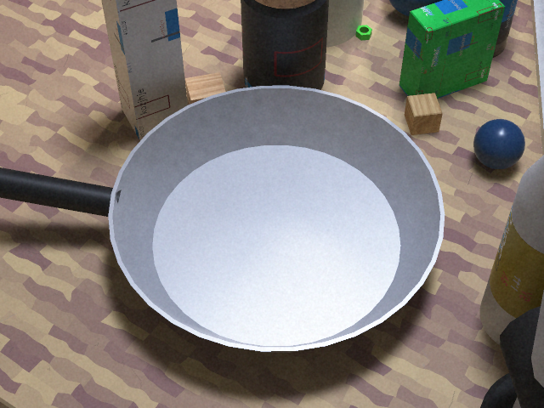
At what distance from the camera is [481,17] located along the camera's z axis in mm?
744

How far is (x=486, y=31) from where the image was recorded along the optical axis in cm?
76.1

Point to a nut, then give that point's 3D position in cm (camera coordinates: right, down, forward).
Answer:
(364, 30), at (8.3, -15.7, 84.9)

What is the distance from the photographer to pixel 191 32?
0.853m

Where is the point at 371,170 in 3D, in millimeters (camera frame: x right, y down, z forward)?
(78, -26, 737)

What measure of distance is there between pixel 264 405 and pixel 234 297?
8.5 centimetres

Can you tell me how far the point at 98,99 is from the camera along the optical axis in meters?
0.801

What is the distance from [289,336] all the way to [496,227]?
186mm

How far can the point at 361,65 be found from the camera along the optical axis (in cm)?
82.5

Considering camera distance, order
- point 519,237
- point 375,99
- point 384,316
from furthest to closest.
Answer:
point 375,99 → point 384,316 → point 519,237

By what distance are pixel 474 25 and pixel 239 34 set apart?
0.217 m

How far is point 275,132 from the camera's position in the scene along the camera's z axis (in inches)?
29.86

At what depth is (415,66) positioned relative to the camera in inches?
30.25

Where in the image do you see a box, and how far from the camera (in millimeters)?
[450,46], 753 millimeters

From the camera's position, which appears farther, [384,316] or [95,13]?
[95,13]

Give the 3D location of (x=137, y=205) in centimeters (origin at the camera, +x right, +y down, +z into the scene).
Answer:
(-10.0, 0.1, 69.9)

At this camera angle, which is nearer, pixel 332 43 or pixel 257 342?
pixel 257 342

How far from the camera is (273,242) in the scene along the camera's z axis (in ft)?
2.305

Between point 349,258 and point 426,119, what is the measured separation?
14.5 centimetres
